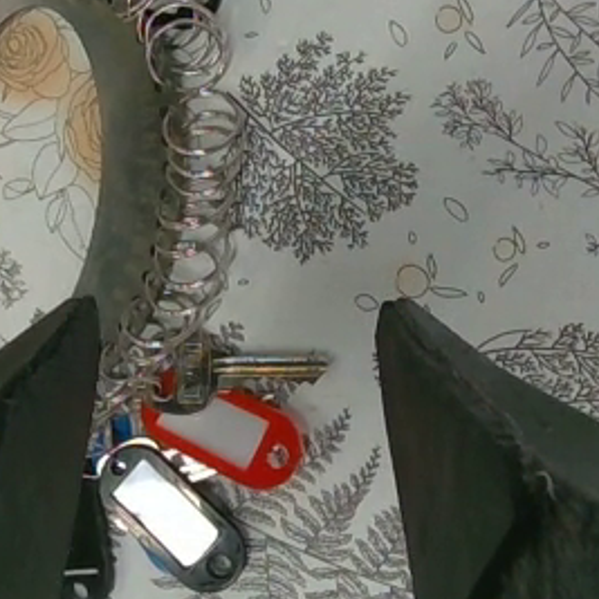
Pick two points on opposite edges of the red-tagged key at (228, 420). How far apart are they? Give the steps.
True size: about 2.2 cm
Edge pixels: (207, 465), (243, 392)
Size in the image = sqrt((243 - 207)^2 + (465 - 392)^2) = 81 px
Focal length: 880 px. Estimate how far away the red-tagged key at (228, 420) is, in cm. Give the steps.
Distance = focal length * true size / size in the image = 880 * 2.2 / 81 = 23.9 cm
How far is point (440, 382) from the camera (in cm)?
10.5
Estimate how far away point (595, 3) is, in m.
0.230
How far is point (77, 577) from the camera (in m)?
0.257
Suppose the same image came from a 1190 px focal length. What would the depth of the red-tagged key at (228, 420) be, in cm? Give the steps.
Distance = focal length * true size / size in the image = 1190 * 2.2 / 81 = 32.3 cm
